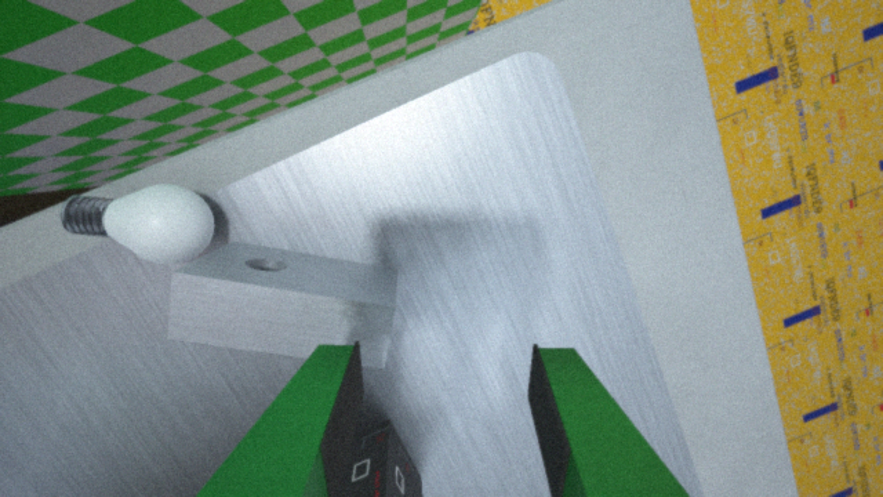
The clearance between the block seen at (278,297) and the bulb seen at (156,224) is 0.004 m.
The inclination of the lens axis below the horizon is 76°.
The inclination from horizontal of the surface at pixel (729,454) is 0°.
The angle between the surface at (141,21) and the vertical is 0°.
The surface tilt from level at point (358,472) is 90°.
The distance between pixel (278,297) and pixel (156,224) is 0.049 m.
